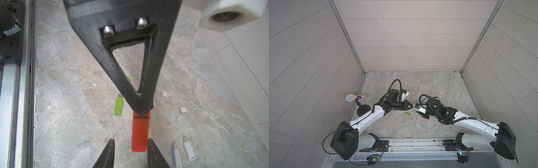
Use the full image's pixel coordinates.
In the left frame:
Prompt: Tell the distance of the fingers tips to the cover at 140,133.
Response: 0.012 m.

